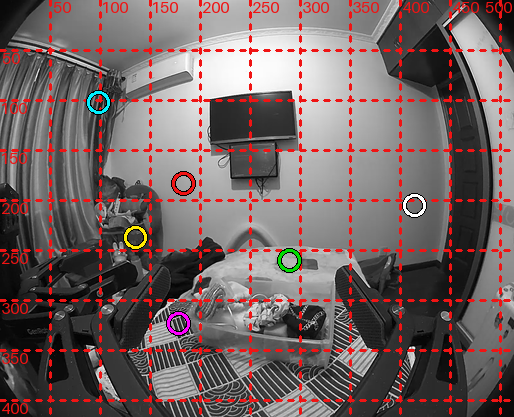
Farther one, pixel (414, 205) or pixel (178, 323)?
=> Pixel (414, 205).
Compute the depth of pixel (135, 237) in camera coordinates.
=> ~1.53 metres.
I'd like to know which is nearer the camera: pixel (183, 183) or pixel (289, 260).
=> Pixel (289, 260).
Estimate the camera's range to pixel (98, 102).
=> ~1.43 metres.
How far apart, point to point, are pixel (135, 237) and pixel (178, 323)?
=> ~1.43 metres.
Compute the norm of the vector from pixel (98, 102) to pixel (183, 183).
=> ~1.44 metres.
